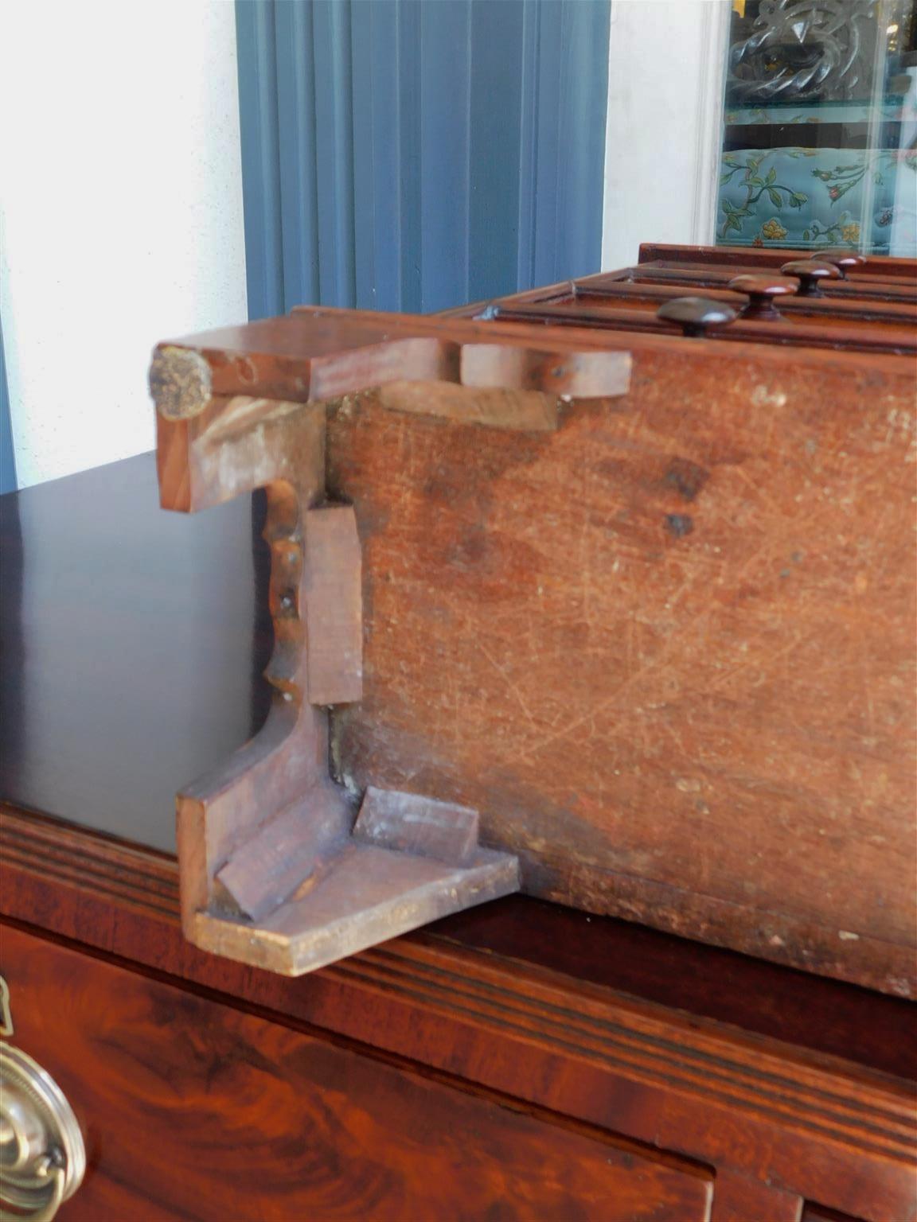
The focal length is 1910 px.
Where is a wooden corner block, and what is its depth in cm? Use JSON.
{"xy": [351, 880], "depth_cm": 73.8}
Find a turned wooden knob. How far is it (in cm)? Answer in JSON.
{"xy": [696, 314], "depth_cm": 70.8}
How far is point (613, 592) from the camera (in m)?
0.70
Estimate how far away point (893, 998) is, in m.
0.70
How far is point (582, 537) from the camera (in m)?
0.70
